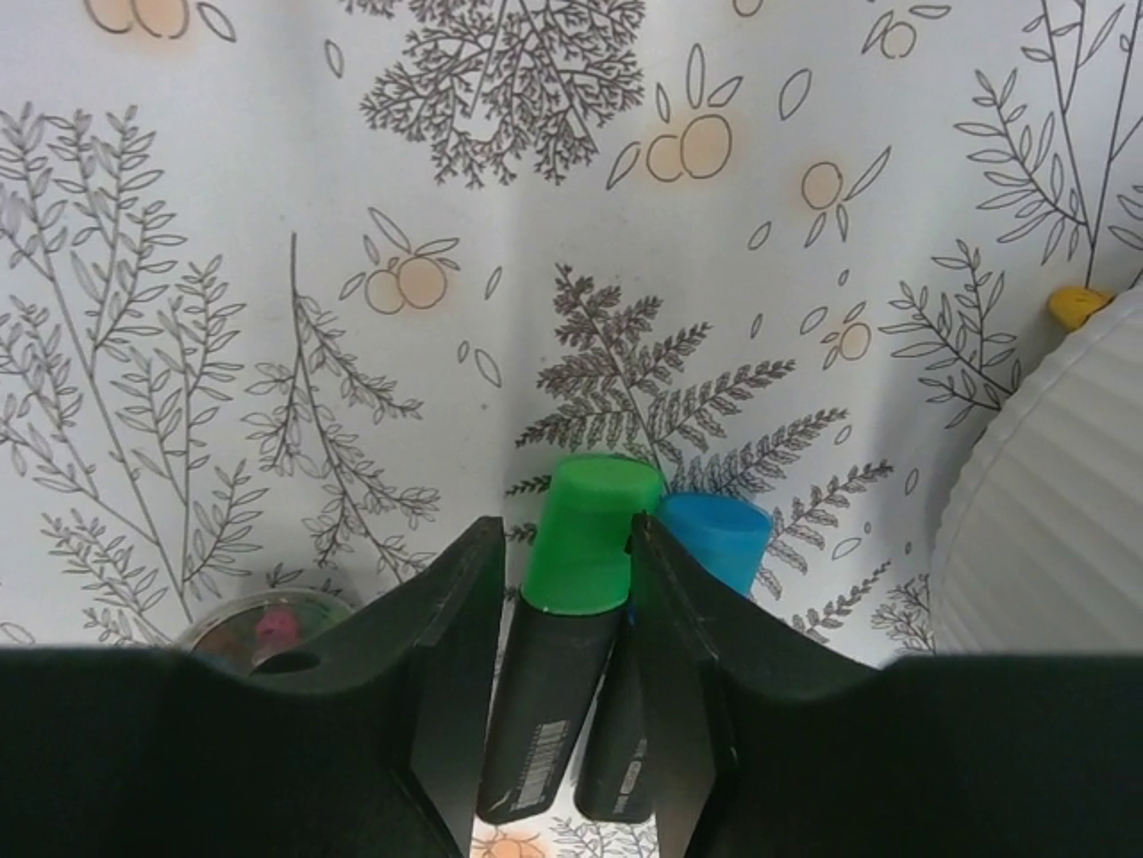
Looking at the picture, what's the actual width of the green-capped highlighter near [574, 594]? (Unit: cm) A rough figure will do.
Approximately 2 cm.
